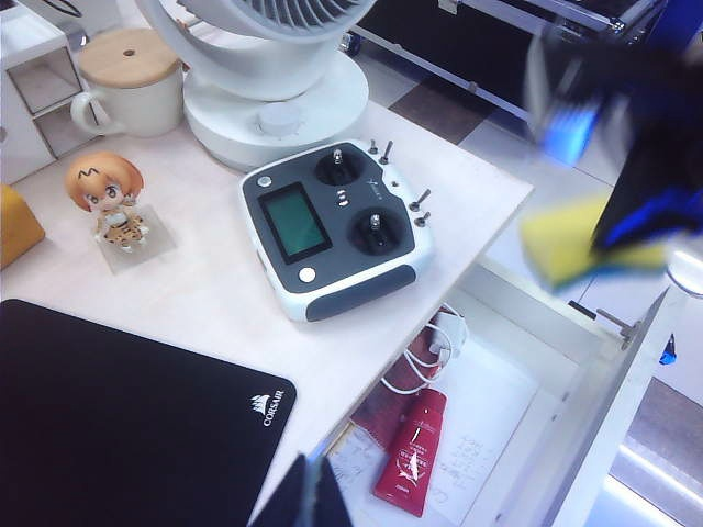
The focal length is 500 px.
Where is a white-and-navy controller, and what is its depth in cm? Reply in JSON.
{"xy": [335, 225], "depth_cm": 44.2}
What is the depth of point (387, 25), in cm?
192.3
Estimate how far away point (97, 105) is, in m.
0.520
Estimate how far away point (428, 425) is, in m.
0.530
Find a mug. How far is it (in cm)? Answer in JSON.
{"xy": [131, 80], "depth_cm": 50.4}
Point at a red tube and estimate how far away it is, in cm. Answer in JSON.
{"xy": [413, 452], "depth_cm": 51.6}
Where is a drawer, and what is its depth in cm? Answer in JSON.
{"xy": [615, 406], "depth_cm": 43.8}
